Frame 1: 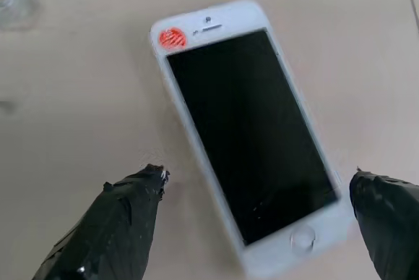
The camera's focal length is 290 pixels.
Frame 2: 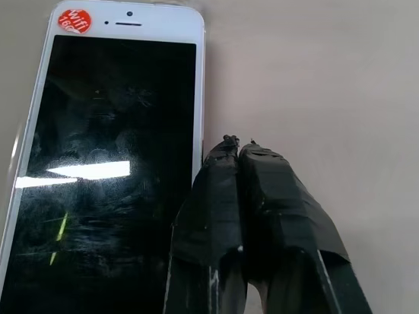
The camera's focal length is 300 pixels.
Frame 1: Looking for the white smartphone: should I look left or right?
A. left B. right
B
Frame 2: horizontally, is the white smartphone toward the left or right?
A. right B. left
B
